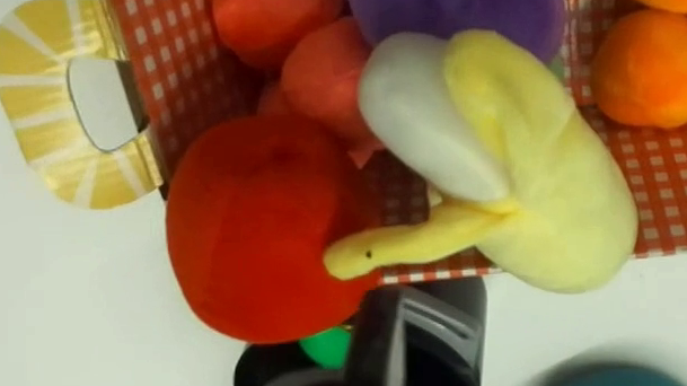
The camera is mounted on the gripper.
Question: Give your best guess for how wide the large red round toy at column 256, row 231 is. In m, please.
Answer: Looks like 0.072 m.

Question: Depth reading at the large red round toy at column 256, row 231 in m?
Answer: It's about 0.265 m away.

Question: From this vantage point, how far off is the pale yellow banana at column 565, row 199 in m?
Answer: Looks like 0.260 m.

